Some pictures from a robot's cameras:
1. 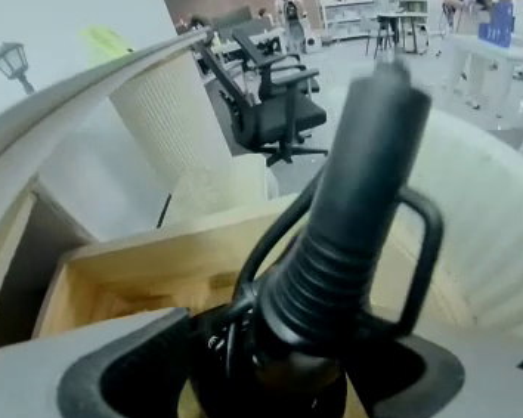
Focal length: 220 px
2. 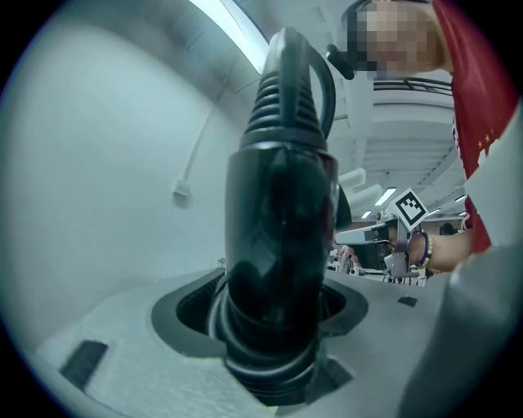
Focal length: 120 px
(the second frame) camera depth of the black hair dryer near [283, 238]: 0.06 m
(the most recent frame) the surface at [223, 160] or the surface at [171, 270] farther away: the surface at [223, 160]
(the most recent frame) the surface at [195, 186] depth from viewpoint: 0.81 m
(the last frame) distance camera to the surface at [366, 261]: 0.20 m
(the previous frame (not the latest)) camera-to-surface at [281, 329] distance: 0.09 m
